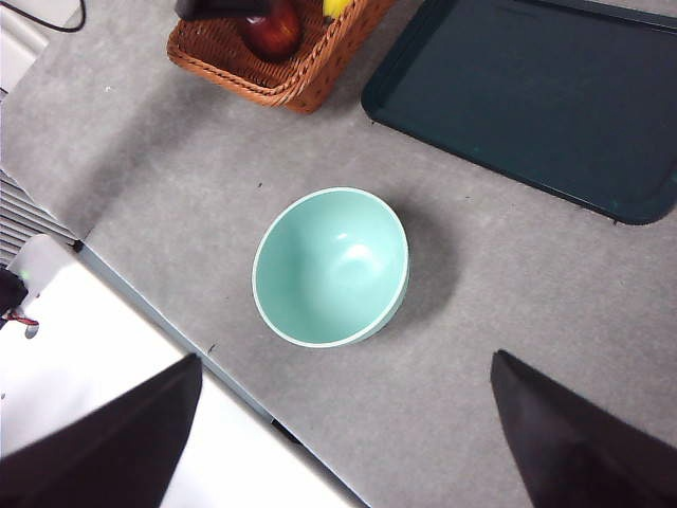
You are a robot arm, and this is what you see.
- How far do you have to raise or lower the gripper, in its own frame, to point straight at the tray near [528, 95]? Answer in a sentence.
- Nudge it 5.1 cm up.
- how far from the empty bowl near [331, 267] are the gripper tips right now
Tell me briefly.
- Estimated at 27.2 cm.
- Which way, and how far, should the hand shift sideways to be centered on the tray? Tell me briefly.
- 14.4 cm right.
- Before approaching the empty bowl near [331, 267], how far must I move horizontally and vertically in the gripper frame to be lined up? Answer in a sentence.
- The gripper should go 1.3 cm left and 8.2 cm down.
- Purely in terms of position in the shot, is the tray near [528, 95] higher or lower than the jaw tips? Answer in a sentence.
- In the shot, the tray near [528, 95] appears higher than the jaw tips.
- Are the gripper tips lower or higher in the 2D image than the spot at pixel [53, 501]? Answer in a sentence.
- The gripper tips are higher in the 2D image.
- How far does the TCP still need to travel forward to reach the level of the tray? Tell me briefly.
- Close to 29.7 cm.
